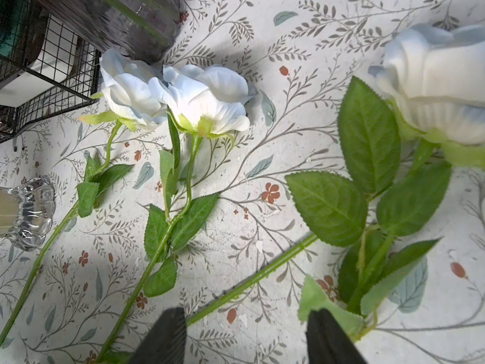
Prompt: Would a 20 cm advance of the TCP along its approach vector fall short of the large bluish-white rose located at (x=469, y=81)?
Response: no

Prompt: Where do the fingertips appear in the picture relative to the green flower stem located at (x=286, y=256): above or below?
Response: below

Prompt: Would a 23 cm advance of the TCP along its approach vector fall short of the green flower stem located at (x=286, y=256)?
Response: no

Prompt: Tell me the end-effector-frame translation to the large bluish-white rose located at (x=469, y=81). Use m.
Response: right 0.101 m, up 0.056 m, forward 0.073 m

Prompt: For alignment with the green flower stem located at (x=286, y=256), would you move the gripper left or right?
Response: right

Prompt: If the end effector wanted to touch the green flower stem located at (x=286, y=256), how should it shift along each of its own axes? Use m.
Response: right 0.026 m, down 0.067 m, forward 0.097 m

